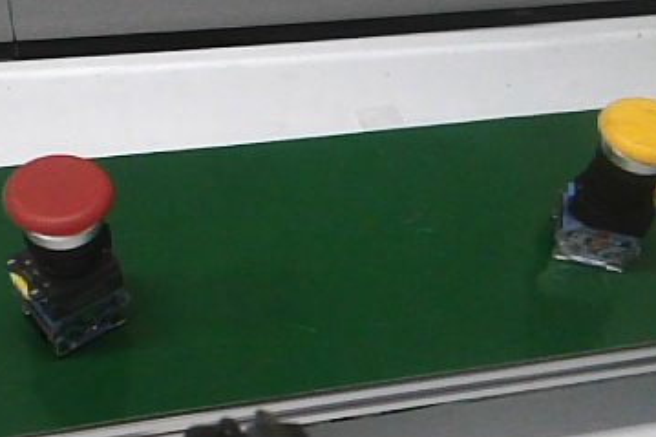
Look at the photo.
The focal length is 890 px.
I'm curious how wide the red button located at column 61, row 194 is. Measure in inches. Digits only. 1.5
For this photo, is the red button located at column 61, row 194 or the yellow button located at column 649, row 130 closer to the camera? red button
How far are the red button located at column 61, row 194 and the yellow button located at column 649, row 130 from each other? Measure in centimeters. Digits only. 23.6
